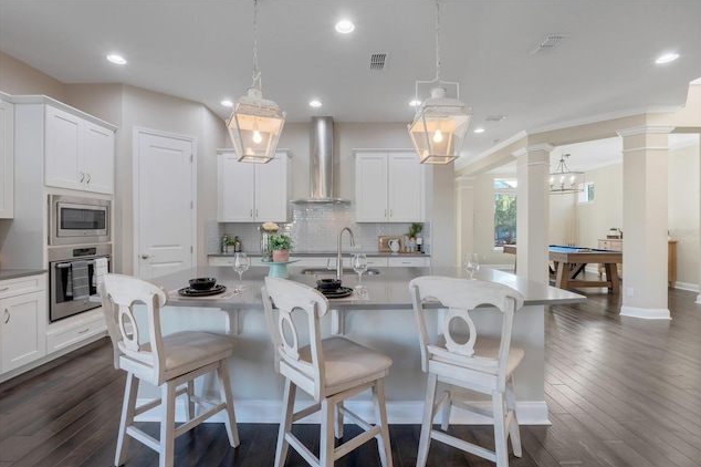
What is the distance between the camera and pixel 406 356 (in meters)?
2.15

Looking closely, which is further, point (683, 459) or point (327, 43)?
point (327, 43)

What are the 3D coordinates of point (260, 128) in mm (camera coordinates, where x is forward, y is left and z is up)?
(2057, 546, 634)

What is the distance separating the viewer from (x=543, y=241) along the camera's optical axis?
17.2 feet

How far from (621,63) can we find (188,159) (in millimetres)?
4825

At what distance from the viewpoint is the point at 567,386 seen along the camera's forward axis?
104 inches

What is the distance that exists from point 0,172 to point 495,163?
7323 mm

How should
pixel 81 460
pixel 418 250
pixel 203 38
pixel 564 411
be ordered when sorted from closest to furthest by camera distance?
pixel 81 460
pixel 564 411
pixel 203 38
pixel 418 250

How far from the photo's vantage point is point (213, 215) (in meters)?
4.74

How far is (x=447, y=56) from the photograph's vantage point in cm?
317

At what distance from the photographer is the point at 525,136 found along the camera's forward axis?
18.0 ft

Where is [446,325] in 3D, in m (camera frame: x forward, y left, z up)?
(1.55, -0.43, -0.42)

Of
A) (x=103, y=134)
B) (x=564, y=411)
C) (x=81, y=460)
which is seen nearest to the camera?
(x=81, y=460)

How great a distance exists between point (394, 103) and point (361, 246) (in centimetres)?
207

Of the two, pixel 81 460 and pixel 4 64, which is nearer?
pixel 81 460

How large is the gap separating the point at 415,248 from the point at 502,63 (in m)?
2.62

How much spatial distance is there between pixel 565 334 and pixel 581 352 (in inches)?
23.5

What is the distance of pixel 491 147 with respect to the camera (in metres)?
6.87

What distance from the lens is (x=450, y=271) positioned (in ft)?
9.41

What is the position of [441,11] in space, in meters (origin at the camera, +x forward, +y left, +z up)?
(2.52, -0.68, 1.64)

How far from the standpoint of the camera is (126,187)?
3801 millimetres

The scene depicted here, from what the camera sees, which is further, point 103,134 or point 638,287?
point 638,287

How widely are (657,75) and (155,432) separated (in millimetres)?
5483
